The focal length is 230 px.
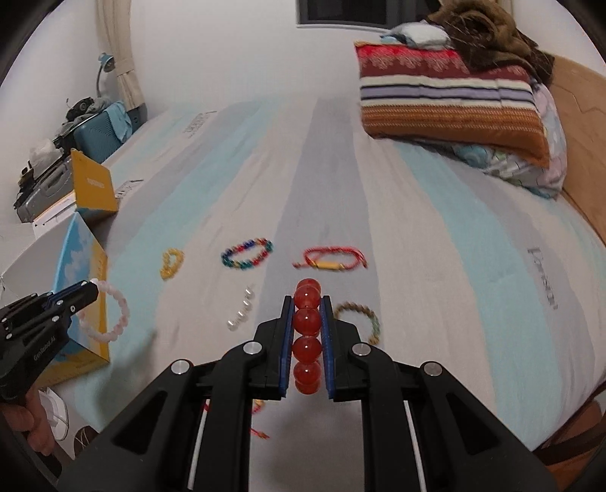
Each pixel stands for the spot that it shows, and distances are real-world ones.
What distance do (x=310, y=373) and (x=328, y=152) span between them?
0.596 metres

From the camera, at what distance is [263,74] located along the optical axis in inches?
35.73

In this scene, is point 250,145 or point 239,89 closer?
point 250,145

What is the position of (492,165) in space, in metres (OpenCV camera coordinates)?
(0.569, -0.253, 0.524)

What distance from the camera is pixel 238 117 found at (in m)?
0.848

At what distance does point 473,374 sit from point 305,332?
241 mm

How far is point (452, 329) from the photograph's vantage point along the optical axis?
239 millimetres

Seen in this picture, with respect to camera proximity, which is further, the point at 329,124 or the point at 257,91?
the point at 257,91

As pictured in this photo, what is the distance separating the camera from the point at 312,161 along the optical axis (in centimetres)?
56.0

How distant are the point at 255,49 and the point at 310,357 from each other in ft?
4.133

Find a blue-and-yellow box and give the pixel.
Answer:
(74, 260)

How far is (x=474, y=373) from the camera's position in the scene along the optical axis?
0.637 feet

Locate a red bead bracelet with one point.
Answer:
(308, 333)

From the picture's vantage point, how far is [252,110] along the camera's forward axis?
2.931 ft

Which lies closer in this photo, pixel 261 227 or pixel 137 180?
pixel 261 227

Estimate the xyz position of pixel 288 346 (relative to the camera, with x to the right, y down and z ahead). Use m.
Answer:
(-0.008, 0.037, 0.080)

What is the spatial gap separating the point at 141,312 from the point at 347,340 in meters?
0.314

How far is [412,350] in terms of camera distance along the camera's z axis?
228mm

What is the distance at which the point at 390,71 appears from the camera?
0.576 metres
